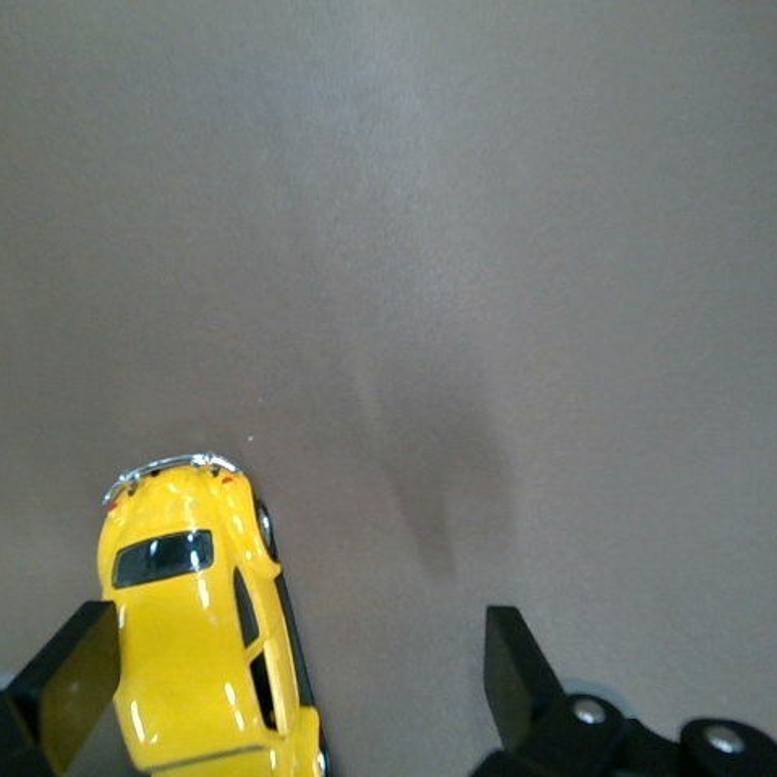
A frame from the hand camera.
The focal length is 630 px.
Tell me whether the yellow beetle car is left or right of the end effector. left
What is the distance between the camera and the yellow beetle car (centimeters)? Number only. 14.4
